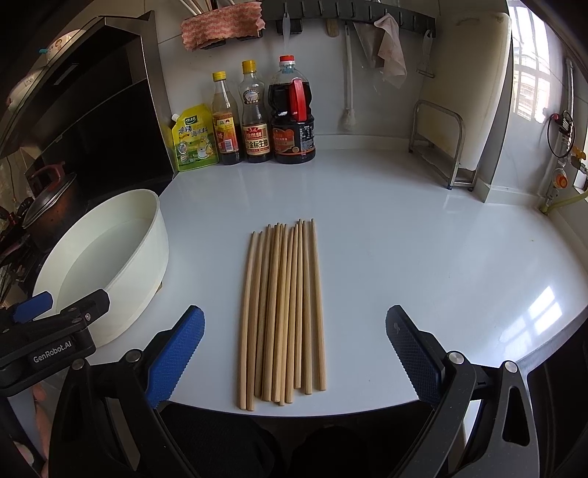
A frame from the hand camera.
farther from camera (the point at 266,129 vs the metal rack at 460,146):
point at 266,129
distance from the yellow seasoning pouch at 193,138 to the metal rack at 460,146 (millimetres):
635
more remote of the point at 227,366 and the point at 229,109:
point at 229,109
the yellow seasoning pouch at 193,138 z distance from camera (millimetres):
508
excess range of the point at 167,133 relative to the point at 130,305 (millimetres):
265
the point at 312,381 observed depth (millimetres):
179
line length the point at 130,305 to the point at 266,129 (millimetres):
452
